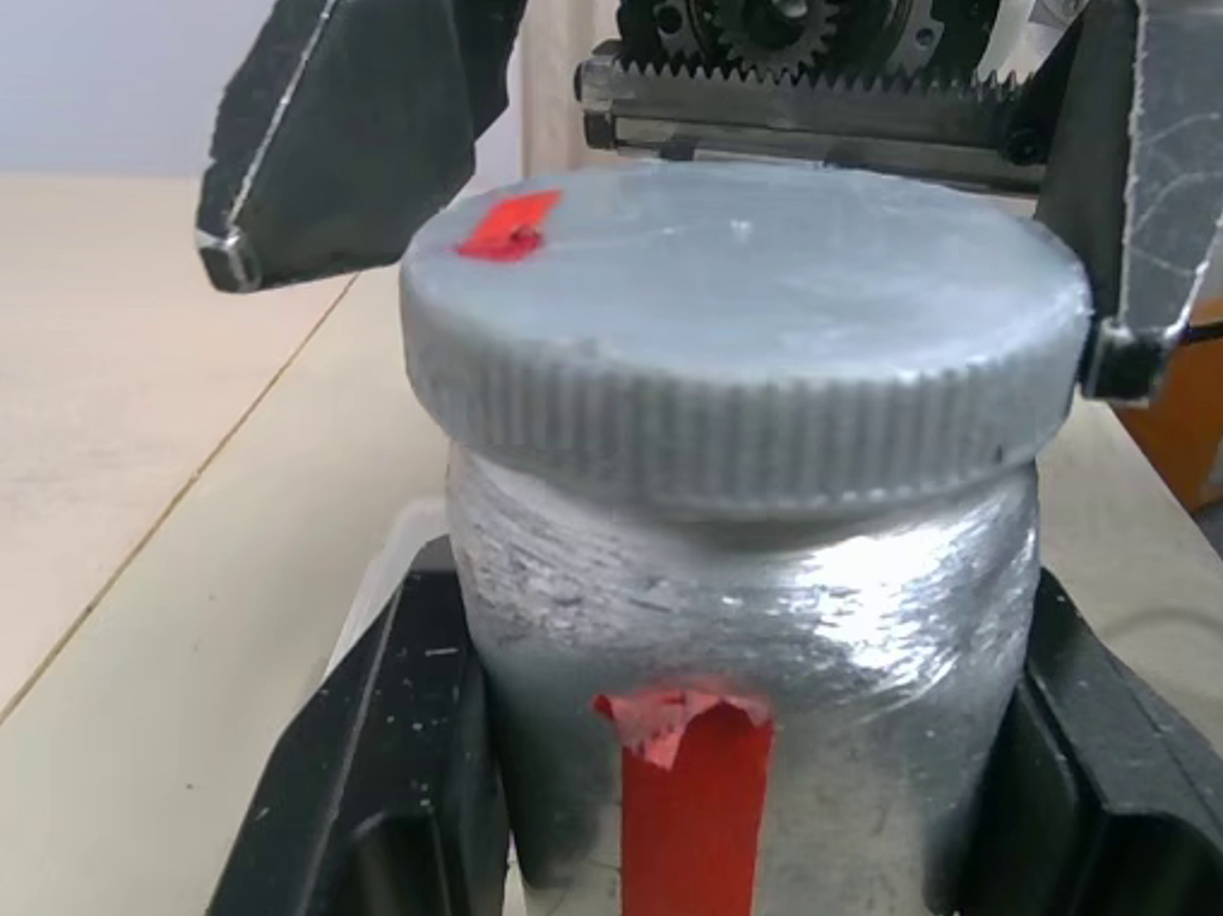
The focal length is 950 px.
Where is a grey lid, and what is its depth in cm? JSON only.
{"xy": [726, 337], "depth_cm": 5.4}
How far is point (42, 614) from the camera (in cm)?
26.8
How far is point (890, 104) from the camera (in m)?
0.119
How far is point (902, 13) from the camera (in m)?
0.114
